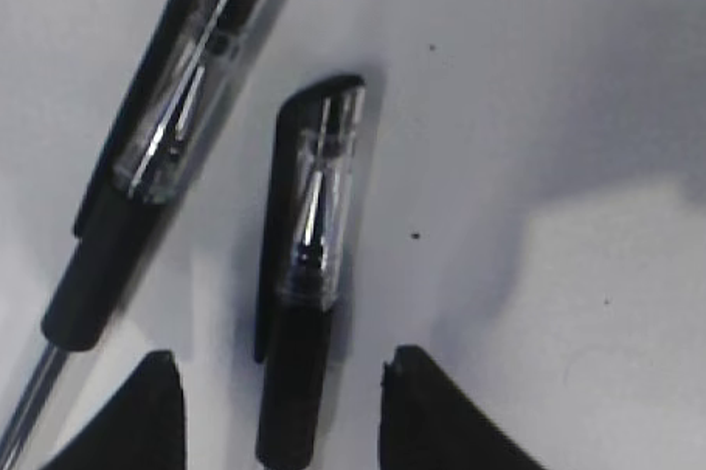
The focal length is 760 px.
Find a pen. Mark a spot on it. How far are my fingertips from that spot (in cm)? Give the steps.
Where the fingertips would meet: pixel (277, 371), depth ≈ 12.1 cm
Pen: pixel (320, 117), depth ≈ 11.4 cm
Ahead = object depth − fingertip depth = 11.4 − 12.1 = -0.7 cm
Right of the fingertips ≈ 0.6 cm
Down from the fingertips ≈ -4.0 cm
Distance = √(ahead² + right² + down²) = √((-0.7)² + 0.6² + (-4.0)²) = 4.1 cm
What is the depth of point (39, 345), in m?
0.141
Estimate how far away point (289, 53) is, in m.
0.120
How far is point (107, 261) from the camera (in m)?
0.125
